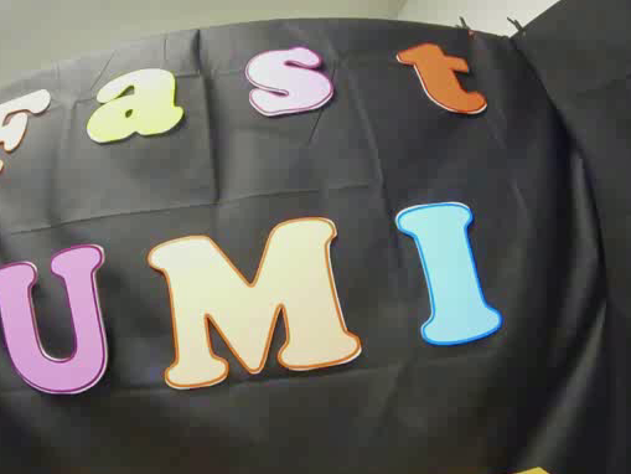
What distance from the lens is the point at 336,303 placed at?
678mm

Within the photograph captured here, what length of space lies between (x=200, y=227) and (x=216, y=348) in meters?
0.249

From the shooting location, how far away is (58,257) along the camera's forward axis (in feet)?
2.051

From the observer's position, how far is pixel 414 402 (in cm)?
64.4

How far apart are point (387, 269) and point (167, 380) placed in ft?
1.477

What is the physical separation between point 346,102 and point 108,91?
1.799ft

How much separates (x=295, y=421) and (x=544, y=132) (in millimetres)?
995

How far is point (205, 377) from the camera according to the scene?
24.09 inches

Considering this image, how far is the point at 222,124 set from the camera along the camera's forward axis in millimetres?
808

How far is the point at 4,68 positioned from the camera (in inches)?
35.52

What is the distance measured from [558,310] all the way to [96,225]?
3.220ft

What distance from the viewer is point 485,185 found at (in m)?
0.826

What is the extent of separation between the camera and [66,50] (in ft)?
3.138

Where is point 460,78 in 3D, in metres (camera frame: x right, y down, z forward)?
(0.405, -0.510, 0.971)

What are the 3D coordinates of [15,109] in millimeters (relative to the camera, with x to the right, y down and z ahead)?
(-708, -425, 753)

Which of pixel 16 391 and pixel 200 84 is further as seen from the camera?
pixel 200 84

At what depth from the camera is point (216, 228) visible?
707 mm

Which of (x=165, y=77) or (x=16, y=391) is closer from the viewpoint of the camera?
(x=16, y=391)

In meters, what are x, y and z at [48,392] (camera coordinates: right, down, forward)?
(-0.482, 0.299, 0.549)

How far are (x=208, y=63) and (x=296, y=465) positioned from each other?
102.1 centimetres
